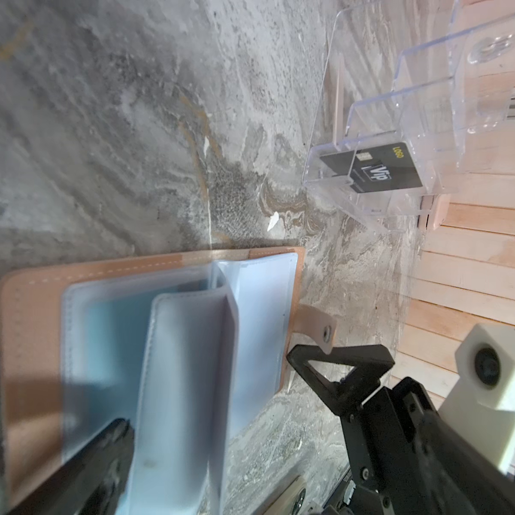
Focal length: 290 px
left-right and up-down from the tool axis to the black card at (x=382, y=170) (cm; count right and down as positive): 7.8, -5.0
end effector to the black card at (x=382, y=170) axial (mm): 151
